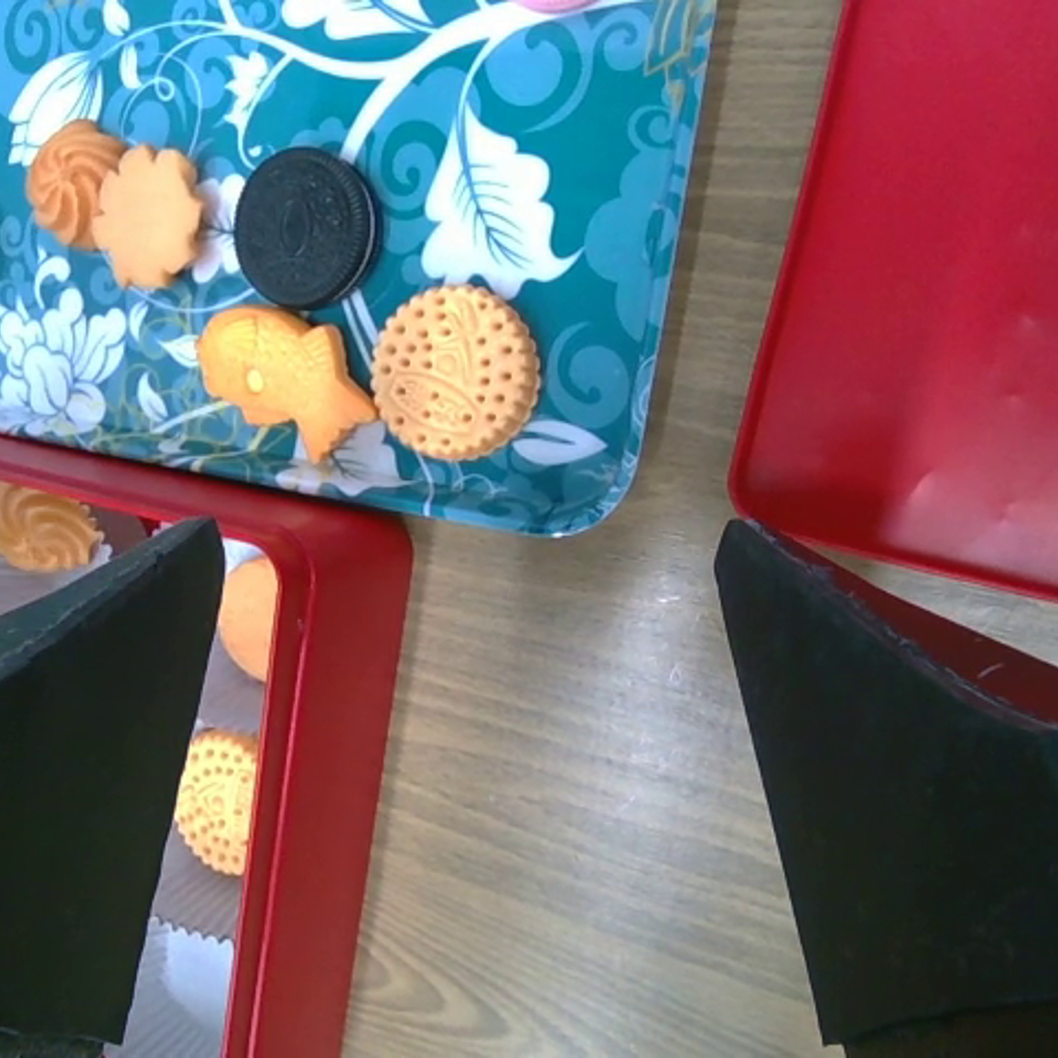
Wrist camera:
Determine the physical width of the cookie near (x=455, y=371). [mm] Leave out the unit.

47

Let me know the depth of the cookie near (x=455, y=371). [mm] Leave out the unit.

235

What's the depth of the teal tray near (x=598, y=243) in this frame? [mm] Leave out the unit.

229

